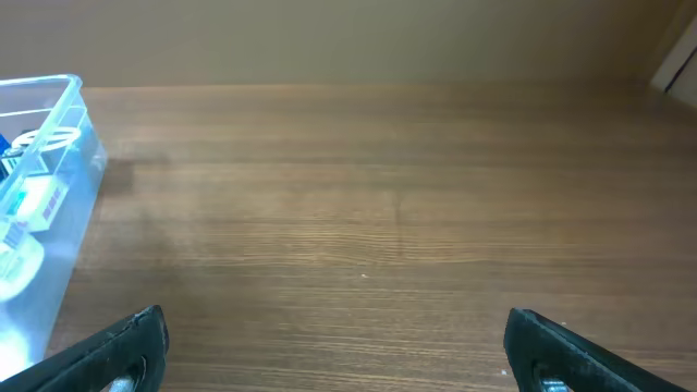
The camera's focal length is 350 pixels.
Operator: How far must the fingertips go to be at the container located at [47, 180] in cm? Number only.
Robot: 34.0
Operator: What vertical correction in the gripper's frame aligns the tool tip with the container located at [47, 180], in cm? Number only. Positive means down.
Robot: 4.5
